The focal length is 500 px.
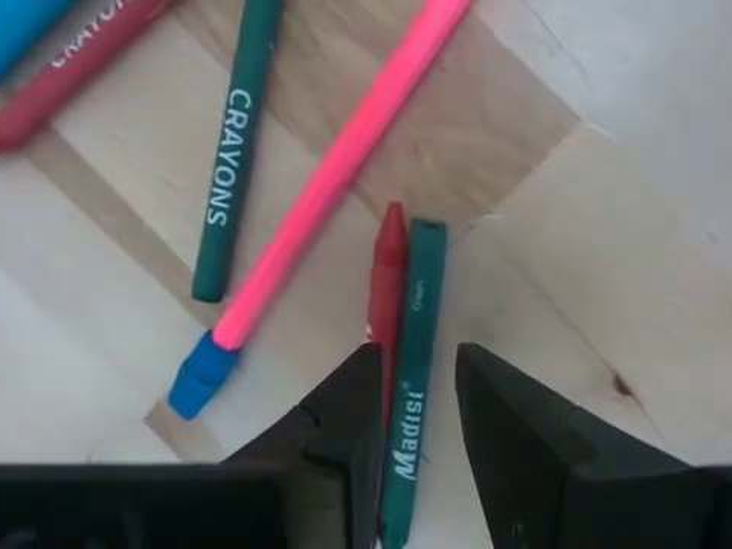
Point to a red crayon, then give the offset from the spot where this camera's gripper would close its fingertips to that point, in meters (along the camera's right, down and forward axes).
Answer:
[388,290], offset (-0.007, -0.016, 0.002)

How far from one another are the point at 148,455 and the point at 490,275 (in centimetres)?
10.7

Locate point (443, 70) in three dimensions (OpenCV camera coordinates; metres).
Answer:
(0.017, -0.044, 0.108)

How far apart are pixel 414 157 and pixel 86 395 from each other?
114mm

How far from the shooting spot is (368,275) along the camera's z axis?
0.118 meters

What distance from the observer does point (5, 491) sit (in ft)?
0.117

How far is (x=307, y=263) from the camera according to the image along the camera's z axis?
121 mm

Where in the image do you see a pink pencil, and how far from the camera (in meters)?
(340, 168), 0.111 meters

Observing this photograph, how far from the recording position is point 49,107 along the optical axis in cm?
12.7

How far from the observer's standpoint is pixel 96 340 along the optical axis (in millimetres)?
138

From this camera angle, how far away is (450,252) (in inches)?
4.46

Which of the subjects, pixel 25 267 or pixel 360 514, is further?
pixel 25 267

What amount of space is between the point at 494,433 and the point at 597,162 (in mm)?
61

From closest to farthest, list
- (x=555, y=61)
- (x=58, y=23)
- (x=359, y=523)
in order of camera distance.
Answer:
(x=359, y=523), (x=555, y=61), (x=58, y=23)

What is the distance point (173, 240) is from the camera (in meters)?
0.128

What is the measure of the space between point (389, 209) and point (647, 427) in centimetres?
7.6

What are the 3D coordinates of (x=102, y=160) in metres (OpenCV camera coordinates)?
(-0.068, -0.030, 0.129)

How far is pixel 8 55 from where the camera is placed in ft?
0.402

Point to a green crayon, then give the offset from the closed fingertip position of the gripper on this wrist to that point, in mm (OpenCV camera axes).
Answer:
[417,305], offset (-1, -12, 0)

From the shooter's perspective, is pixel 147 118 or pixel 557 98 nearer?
pixel 557 98
